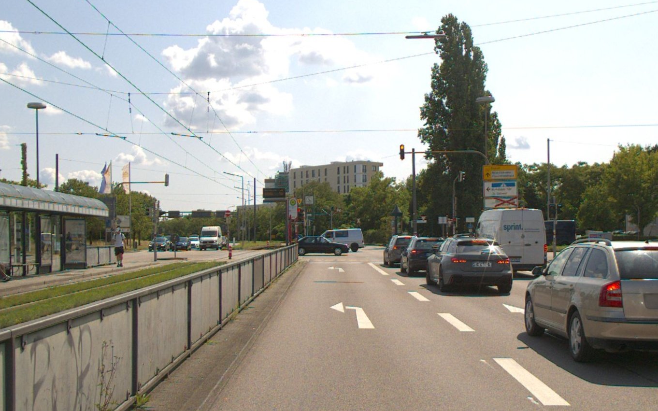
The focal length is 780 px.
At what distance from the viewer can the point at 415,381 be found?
322 inches

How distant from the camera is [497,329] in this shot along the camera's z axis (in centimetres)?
1260

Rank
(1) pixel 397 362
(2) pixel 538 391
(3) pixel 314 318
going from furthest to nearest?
(3) pixel 314 318 → (1) pixel 397 362 → (2) pixel 538 391

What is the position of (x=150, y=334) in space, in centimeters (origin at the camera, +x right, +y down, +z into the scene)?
(-159, 110, 697)

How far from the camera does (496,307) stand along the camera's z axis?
16.2 metres

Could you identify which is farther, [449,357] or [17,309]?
[17,309]

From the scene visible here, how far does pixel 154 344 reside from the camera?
712 cm

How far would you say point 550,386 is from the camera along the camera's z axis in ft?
25.9

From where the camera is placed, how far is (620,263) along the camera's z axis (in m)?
8.86

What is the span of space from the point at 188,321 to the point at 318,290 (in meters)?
12.3

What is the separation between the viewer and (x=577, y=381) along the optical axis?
26.6ft

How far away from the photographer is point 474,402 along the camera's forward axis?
23.5 feet

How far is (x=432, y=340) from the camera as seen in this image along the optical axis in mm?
11441

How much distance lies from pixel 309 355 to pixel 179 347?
1992 mm

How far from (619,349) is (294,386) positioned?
3938 mm

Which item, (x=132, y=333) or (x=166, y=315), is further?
(x=166, y=315)

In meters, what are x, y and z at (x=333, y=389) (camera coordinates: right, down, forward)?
(0.04, 1.74, 7.71)

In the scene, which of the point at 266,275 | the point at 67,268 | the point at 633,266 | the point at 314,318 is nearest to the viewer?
the point at 633,266

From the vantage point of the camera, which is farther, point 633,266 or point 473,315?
point 473,315

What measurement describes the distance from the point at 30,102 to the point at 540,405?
6455 cm

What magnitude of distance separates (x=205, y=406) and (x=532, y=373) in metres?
3.84

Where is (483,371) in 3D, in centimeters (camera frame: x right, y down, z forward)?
(175, 179, 876)

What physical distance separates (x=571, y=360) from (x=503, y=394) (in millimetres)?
2348
